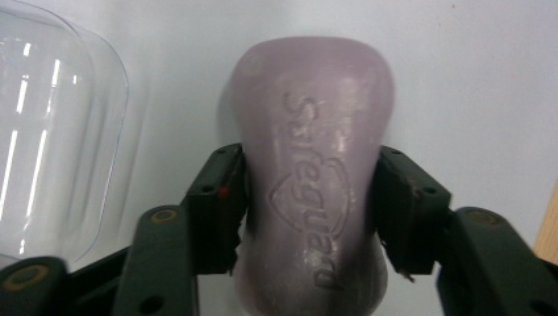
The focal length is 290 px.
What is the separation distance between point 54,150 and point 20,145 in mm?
14

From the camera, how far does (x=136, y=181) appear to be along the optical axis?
0.374ft

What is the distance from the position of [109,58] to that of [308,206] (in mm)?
96

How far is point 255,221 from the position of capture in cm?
7.9

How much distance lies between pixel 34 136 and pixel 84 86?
1.13 inches

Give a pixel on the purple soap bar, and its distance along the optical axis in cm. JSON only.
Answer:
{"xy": [312, 165], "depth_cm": 7.3}

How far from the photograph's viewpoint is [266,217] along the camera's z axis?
0.076m

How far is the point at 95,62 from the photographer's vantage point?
0.358 feet

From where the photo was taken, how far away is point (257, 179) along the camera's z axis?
0.079 metres

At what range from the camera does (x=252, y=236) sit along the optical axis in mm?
80

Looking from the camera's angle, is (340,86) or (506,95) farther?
(506,95)

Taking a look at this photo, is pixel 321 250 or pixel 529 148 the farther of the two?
pixel 529 148

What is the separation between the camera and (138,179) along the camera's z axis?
0.114 m

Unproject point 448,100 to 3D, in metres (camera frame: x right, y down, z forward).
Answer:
(0.065, -0.022, 0.109)

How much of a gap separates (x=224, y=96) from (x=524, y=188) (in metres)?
0.123

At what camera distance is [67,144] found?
112 mm

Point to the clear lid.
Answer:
(53, 132)

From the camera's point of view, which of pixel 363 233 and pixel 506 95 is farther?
pixel 506 95

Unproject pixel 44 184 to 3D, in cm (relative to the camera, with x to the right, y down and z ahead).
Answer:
(-9.5, 1.1, 11.4)
